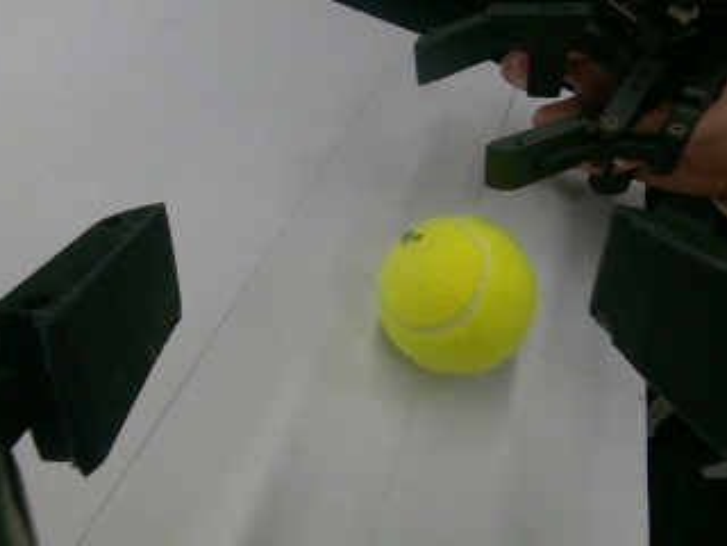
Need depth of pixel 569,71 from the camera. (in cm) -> 26.6 centimeters
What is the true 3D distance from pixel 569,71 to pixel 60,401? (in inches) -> 11.1 inches
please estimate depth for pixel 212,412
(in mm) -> 195 millimeters
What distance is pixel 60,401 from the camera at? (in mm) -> 65 millimeters
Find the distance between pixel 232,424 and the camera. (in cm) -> 19.4 centimeters
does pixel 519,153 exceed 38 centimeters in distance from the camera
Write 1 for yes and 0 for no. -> 0
